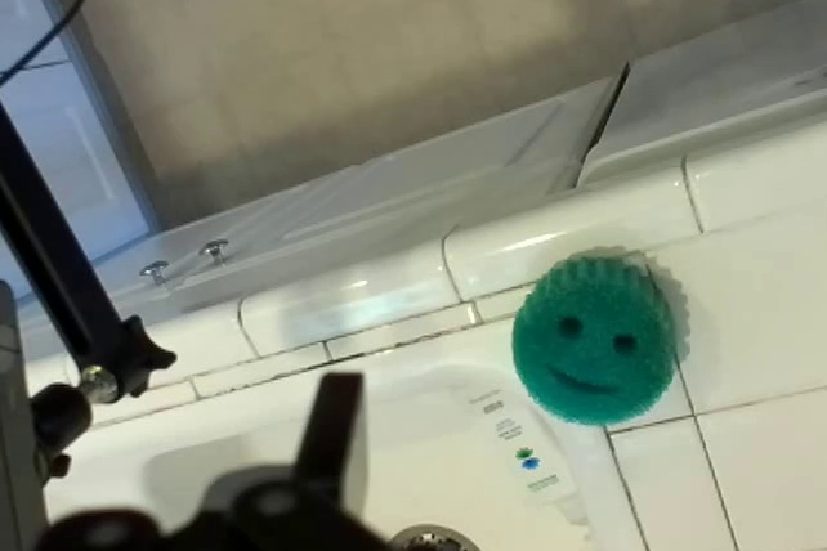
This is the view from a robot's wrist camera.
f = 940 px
In centimeters, what is the displacement from the camera's optical center to the green sponge? Use the axes x right, y up, z backward.
8.7, -2.7, -55.8
